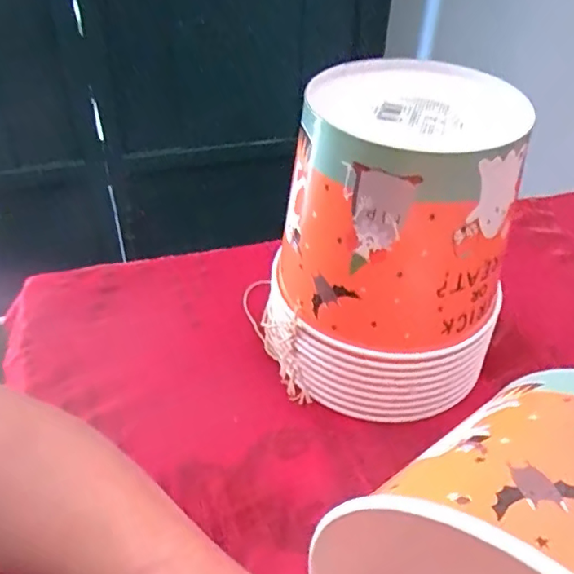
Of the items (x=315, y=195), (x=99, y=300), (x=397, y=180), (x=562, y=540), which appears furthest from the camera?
(x=99, y=300)

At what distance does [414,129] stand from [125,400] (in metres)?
0.268

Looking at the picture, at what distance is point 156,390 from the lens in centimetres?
40.2

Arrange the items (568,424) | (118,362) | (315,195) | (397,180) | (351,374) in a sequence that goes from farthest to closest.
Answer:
(118,362) > (351,374) > (315,195) > (397,180) > (568,424)

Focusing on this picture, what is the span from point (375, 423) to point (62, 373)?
23.7 cm

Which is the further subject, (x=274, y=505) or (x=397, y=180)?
(x=274, y=505)

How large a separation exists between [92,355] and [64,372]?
23mm

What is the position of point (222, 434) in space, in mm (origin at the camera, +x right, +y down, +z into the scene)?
(-44, 100, 377)

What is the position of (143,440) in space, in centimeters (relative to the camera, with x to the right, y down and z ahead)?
(-9.6, 10.2, 36.9)

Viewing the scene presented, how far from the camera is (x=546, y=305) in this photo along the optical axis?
0.488 m

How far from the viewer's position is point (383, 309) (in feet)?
1.090

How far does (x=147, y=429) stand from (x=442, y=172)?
25.0 centimetres

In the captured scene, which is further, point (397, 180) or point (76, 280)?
point (76, 280)

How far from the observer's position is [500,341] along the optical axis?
442 millimetres

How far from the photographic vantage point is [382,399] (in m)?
0.378

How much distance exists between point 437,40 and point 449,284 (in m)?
1.168

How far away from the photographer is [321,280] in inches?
13.40

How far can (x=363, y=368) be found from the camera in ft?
1.205

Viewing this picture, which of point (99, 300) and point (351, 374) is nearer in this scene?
point (351, 374)

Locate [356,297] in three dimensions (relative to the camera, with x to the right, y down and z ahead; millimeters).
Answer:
(42, 6, 334)

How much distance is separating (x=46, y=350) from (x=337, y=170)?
28.3 cm

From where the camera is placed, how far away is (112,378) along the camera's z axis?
41.3 cm

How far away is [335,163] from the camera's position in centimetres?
30.4
